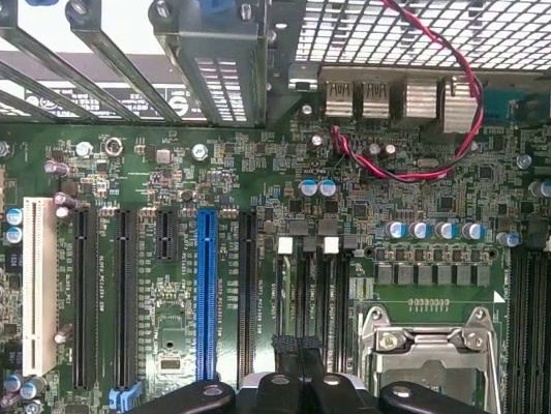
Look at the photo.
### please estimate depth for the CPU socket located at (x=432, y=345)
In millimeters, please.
around 204 millimeters

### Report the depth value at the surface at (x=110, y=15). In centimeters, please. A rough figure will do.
around 10 centimeters

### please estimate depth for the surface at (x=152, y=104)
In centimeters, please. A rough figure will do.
around 17 centimeters

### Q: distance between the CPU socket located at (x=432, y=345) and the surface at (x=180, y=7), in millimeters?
around 189 millimeters

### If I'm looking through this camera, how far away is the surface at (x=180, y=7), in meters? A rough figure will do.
around 0.10 meters

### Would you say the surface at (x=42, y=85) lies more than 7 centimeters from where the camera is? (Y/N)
Y

